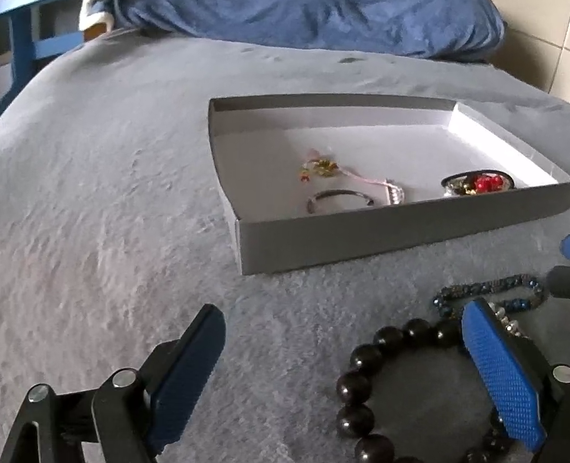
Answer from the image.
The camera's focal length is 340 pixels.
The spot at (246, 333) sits 6.0 in from the camera.
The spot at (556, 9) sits 38.1 in from the camera.
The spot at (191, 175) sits 10.2 in from the camera.
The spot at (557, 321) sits 5.8 in from the camera.
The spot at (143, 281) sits 6.8 in from the camera.
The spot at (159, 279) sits 6.9 in from the camera.
